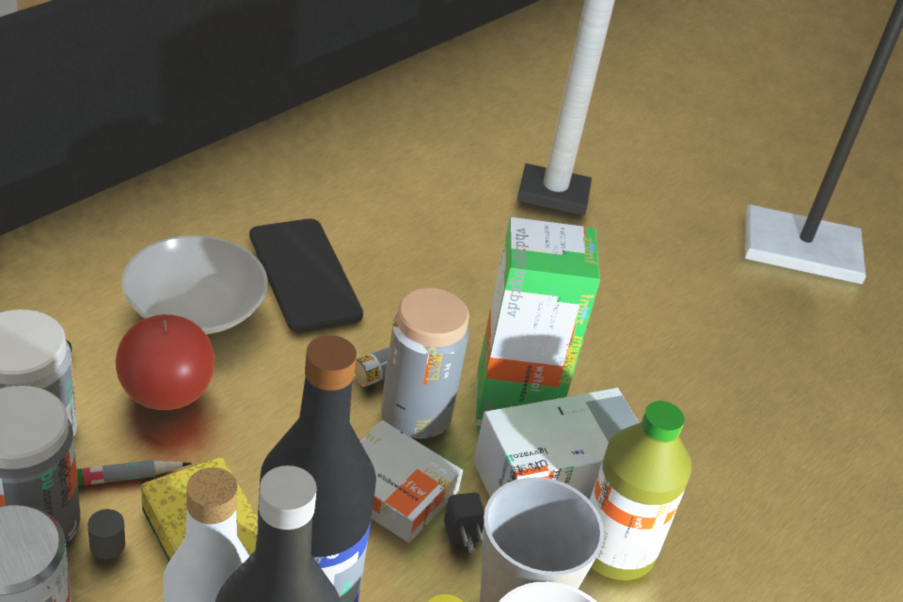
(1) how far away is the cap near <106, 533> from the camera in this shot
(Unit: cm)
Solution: about 97.7cm
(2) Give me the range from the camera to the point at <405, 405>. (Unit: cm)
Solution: about 109.6cm
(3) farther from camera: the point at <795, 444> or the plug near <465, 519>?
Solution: the point at <795, 444>
